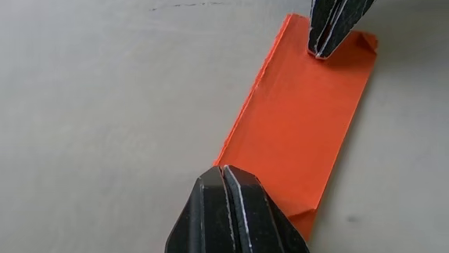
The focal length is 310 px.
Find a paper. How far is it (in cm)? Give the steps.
Pixel: (286, 137)
Opposite edges: (245, 102), (342, 138)
Apparent span = √((342 - 245)² + (138 - 102)²) = 103 px
True span ≈ 3.6 cm
Distance = focal length × true span / apparent span = 310 × 3.6 / 103 = 10.8 cm
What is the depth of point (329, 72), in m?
0.115
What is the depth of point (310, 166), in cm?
10.3
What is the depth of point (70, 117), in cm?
11.6
